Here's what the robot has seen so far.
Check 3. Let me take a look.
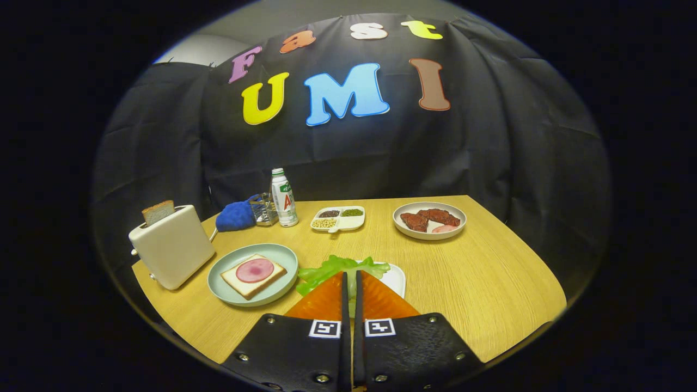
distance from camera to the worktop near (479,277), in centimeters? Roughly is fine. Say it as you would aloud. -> twenty-two centimetres
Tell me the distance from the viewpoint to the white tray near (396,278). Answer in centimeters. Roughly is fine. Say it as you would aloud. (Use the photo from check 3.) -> twenty-six centimetres
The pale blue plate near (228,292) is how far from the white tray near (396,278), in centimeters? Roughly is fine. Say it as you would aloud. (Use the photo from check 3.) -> thirty-one centimetres
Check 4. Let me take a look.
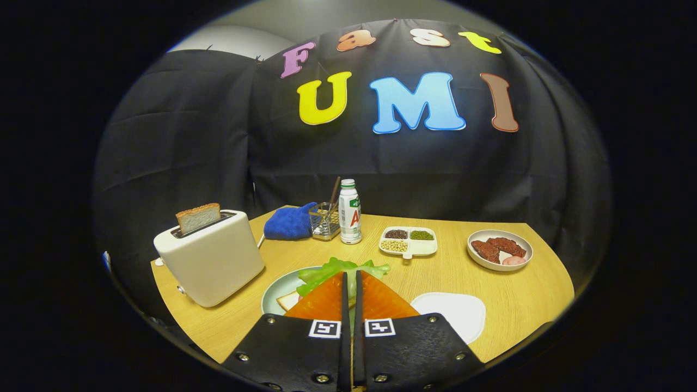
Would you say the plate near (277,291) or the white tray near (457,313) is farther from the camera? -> the plate
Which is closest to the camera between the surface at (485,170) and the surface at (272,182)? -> the surface at (485,170)
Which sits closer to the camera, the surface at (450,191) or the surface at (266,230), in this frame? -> the surface at (266,230)
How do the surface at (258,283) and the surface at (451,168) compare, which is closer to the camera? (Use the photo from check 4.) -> the surface at (258,283)
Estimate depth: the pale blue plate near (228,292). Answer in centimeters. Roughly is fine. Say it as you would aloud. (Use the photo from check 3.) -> twenty-one centimetres
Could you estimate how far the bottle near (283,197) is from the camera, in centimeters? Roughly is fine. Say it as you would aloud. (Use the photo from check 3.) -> fifty-one centimetres
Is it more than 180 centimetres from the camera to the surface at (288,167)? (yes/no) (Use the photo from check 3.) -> no
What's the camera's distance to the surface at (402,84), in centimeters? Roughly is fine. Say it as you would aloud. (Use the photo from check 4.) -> fifty-two centimetres
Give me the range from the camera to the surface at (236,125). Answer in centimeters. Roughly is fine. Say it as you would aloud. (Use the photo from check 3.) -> seventy-one centimetres
